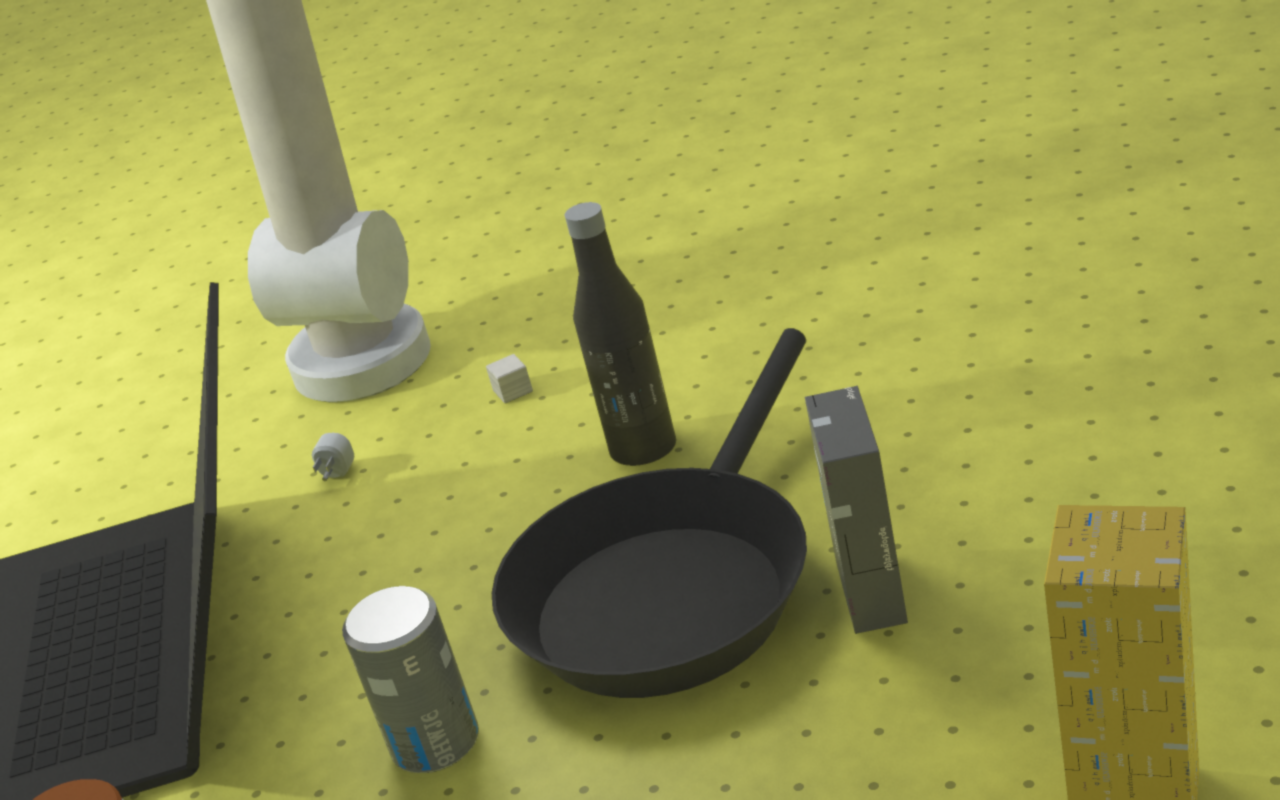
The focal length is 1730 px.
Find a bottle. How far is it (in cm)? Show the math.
Position in the image: (617, 347)
Edges: (579, 342), (648, 325)
Size in pixels = √((648 - 579)² + (342 - 325)²) = 71 px
Physical size ≈ 5.8 cm
Depth = focal length · physical size / size in pixels = 1730 · 5.8 / 71 = 141.3 cm
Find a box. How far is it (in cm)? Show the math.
Position in the image: (1123, 652)
Edges: (1052, 656), (1192, 649)
Size in pixels = √((1192 - 1052)² + (656 - 649)²) = 140 px
Physical size ≈ 7.6 cm
Depth = focal length · physical size / size in pixels = 1730 · 7.6 / 140 = 93.9 cm
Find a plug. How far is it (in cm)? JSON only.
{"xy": [332, 456], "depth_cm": 155.0}
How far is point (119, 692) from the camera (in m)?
1.350
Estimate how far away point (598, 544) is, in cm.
138.7
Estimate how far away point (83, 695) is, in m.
1.356
